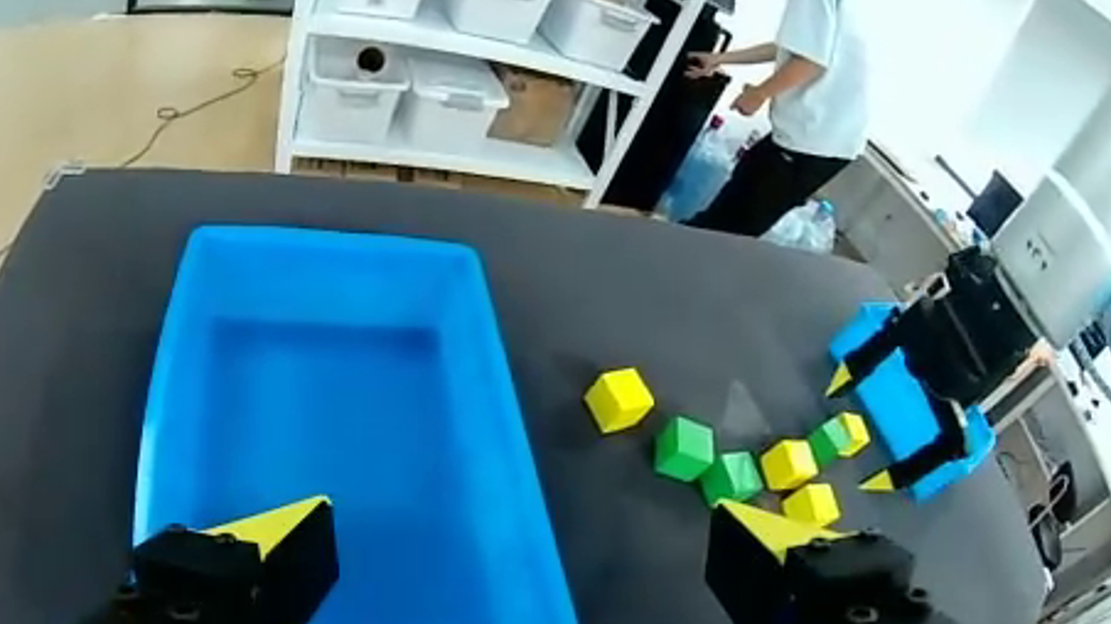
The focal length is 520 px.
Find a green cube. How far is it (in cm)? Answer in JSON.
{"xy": [684, 448], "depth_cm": 32.0}
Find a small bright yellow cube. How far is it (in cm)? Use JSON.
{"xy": [809, 504], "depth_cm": 32.6}
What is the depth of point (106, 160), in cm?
126.3
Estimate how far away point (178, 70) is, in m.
1.721
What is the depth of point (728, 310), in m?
0.500
